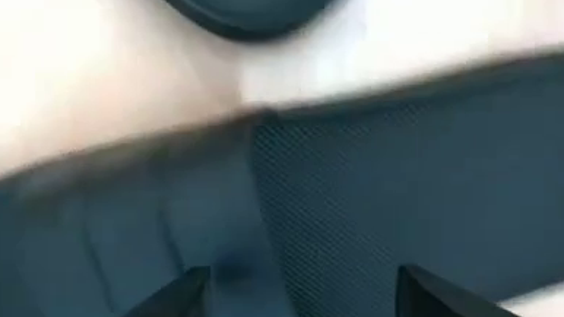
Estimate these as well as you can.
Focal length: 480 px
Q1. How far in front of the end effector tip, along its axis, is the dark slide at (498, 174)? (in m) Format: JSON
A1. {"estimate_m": 0.07}

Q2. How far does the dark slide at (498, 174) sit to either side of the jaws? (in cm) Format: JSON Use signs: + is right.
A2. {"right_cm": 8}

